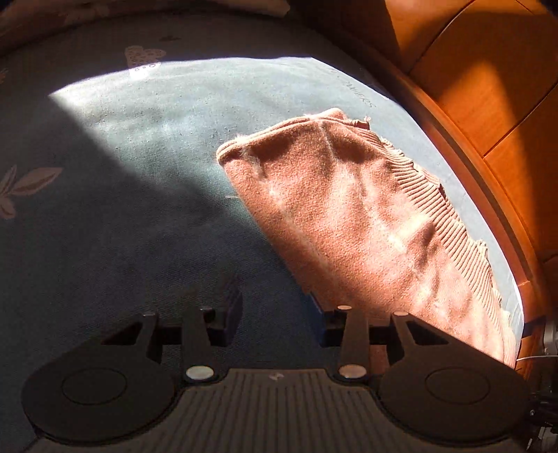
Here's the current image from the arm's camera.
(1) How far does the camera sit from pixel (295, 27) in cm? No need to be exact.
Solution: Approximately 57 cm
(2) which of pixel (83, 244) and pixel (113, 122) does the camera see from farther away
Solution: Pixel (113, 122)
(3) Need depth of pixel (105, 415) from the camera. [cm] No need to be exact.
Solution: Approximately 4 cm
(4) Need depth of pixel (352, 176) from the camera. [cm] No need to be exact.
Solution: Approximately 30 cm
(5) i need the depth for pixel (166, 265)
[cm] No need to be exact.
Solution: Approximately 21 cm
